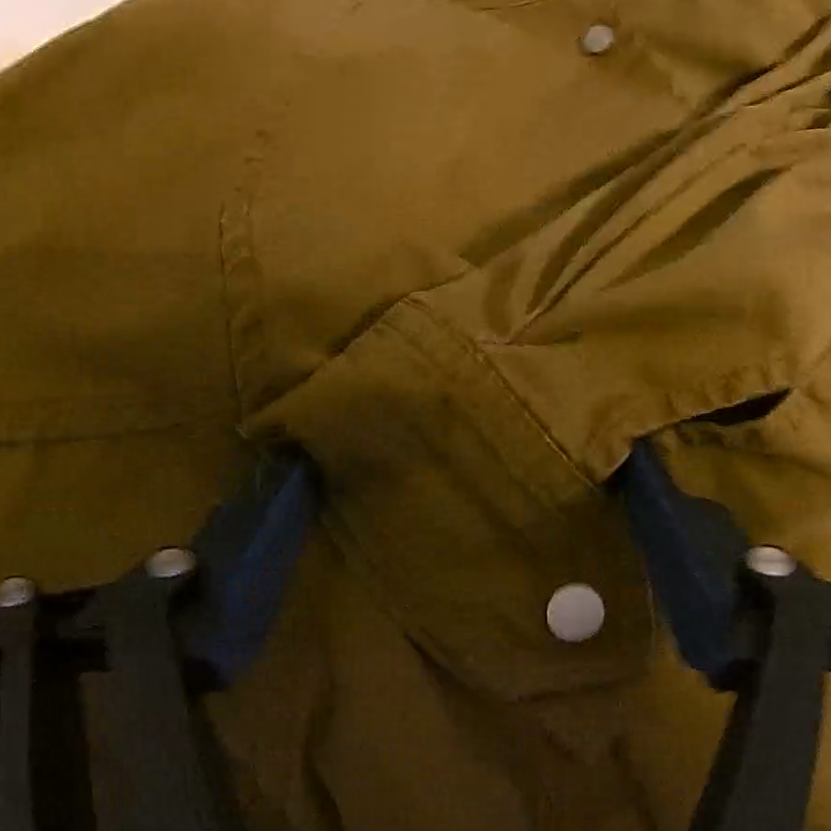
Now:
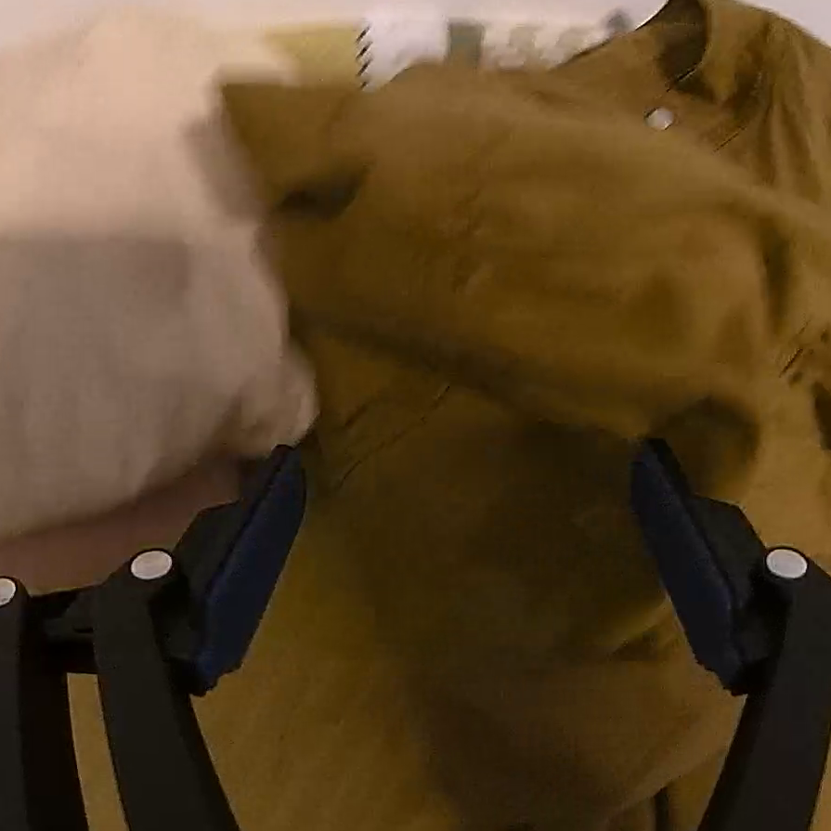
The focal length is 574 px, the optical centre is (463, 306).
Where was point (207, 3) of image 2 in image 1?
[24, 27]
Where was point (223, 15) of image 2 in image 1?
[44, 33]
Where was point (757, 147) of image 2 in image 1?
out of view
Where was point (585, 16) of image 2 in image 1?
out of view
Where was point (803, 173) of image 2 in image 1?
out of view
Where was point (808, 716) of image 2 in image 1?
on the gripper
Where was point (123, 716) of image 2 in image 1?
on the gripper
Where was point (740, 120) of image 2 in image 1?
out of view
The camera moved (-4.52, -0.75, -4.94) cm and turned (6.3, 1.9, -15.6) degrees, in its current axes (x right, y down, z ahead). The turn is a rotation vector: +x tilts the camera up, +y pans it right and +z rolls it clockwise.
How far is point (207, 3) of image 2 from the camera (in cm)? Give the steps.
In image 1: (24, 27)
Lens distortion: too large to triangulate
Depth by eye ≈ 26.1 cm
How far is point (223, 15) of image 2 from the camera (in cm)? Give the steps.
In image 1: (44, 33)
Lens distortion: too large to triangulate
Depth by eye ≈ 27.0 cm
